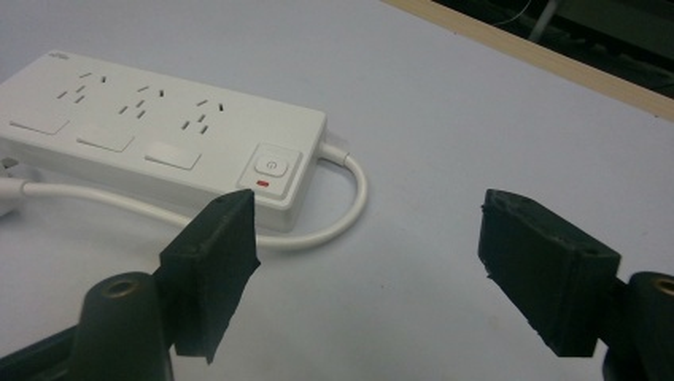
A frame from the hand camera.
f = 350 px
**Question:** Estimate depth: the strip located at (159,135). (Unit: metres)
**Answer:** 0.212 m

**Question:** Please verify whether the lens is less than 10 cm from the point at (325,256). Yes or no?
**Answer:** no

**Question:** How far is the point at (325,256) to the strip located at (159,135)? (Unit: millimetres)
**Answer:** 126 mm

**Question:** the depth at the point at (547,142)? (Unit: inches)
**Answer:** 10.9 in

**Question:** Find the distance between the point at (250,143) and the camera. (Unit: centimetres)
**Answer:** 21.4 cm

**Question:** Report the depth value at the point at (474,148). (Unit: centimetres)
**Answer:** 26.4 cm

